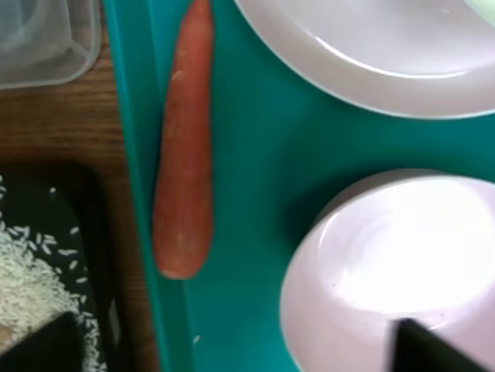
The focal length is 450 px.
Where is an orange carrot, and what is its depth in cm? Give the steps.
Location: (184, 194)
Edge pixels: (182, 279), (184, 17)
Size in pixels = sqrt((184 - 182)^2 + (279 - 17)^2) = 262 px
True size: about 11.9 cm
Distance from the camera = focal length * true size / size in pixels = 450 * 11.9 / 262 = 20.4 cm
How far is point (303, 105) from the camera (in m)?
0.21
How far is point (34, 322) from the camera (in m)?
0.26
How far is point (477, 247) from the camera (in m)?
0.22
